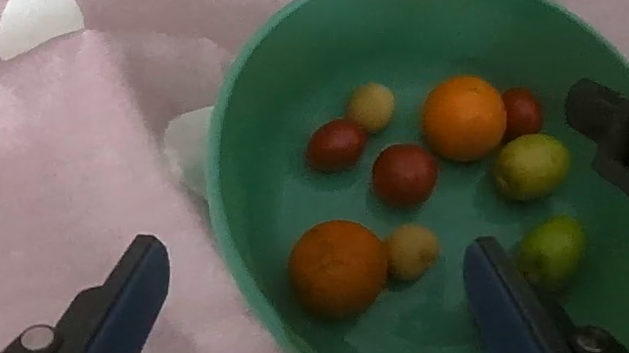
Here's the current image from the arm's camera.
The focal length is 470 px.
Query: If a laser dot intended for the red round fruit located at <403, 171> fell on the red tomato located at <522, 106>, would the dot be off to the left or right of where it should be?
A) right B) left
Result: A
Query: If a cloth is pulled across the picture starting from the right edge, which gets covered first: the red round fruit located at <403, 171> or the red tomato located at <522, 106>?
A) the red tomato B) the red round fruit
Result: A
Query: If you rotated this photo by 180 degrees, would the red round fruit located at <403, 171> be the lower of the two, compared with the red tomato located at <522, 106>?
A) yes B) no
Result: B
